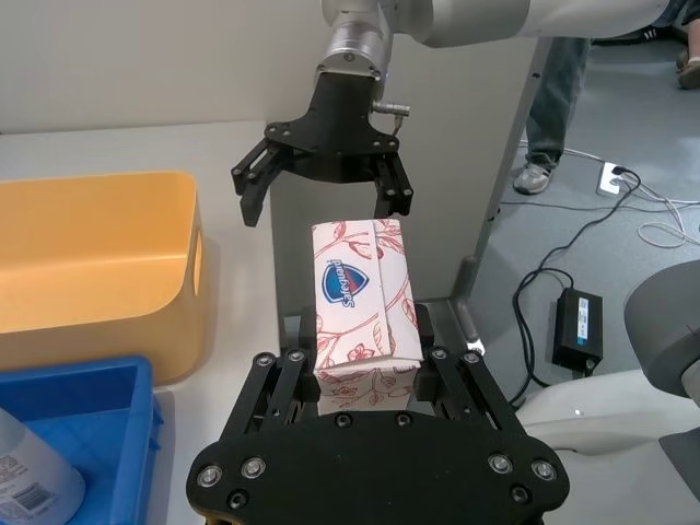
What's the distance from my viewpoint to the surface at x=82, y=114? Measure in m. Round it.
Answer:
0.71
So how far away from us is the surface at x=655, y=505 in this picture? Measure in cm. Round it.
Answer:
52
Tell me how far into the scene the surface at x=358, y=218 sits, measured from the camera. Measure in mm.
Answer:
1019
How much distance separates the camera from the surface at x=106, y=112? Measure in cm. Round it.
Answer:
71
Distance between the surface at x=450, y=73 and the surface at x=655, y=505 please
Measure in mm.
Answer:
739
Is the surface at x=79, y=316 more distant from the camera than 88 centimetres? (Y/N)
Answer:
N.
